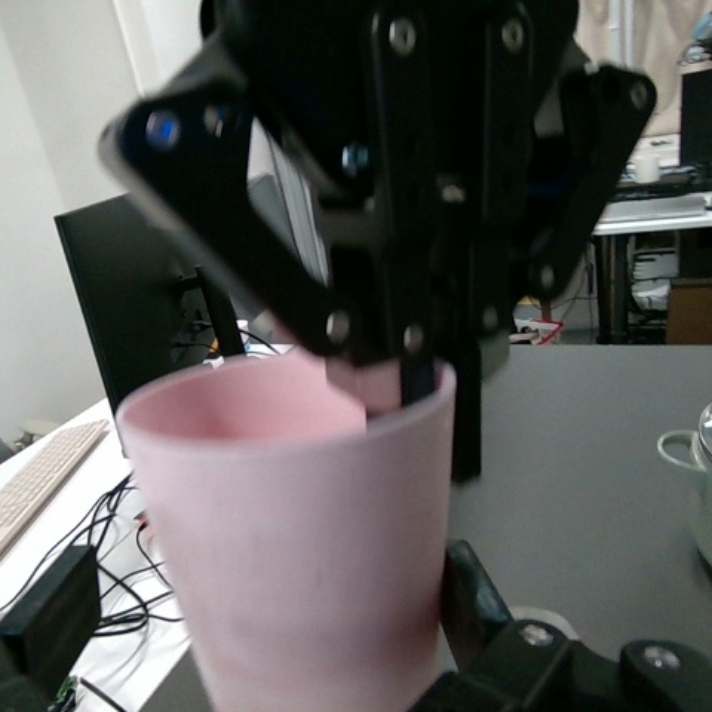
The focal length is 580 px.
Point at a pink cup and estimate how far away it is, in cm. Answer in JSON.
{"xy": [298, 512], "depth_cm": 10.7}
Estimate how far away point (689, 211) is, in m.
1.928
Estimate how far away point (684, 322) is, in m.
2.481
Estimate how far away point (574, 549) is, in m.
0.640
